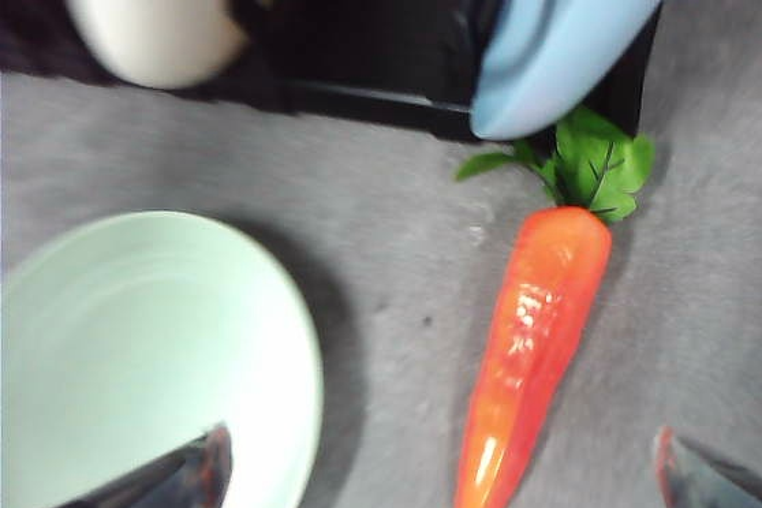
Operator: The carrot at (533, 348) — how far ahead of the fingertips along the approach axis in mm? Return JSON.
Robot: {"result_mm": 105}
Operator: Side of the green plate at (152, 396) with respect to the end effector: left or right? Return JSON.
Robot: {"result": "left"}
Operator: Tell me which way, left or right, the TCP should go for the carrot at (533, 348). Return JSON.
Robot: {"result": "right"}
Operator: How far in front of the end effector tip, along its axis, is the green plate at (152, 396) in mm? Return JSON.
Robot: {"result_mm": 152}
